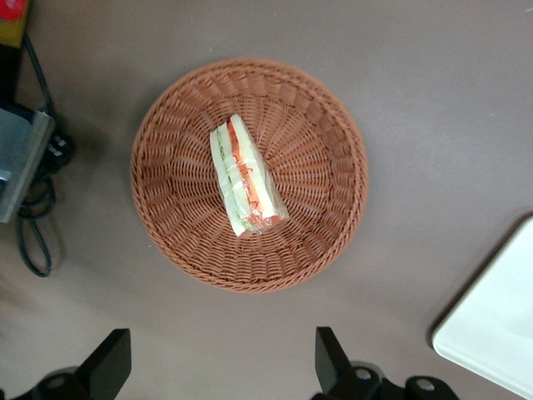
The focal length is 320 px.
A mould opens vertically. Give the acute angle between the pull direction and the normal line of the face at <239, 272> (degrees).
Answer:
58°
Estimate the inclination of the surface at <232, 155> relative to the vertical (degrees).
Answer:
42°
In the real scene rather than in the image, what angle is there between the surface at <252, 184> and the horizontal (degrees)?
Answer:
42°
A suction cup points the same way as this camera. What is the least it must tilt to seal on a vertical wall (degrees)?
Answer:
75°
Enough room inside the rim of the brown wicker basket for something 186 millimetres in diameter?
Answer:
yes
